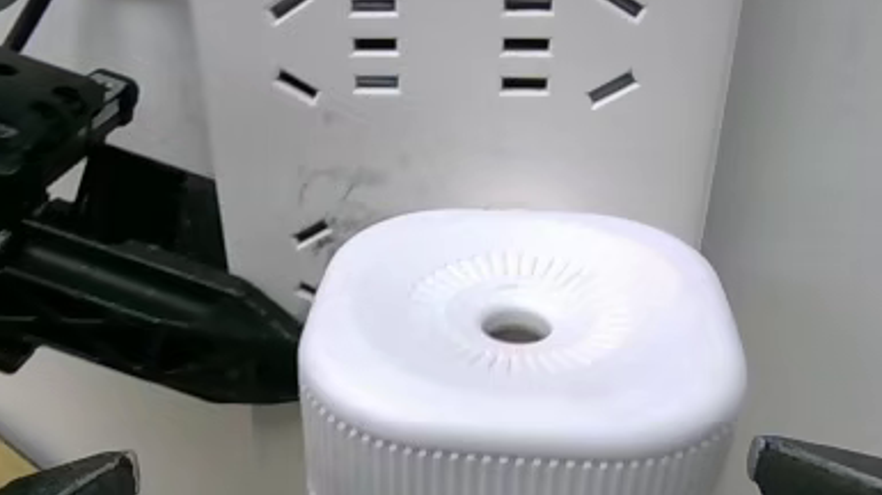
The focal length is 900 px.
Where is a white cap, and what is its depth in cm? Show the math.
Position in the image: (525, 379)
Opposite edges: (308, 436), (731, 436)
Size in the image = 731 - 308 = 423 px
Physical size ≈ 4.8 cm
Depth = focal length × physical size / size in the image = 900 × 4.8 / 423 = 10.2 cm
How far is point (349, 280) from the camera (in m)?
0.12
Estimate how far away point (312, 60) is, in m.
0.14
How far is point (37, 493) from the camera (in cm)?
8.4
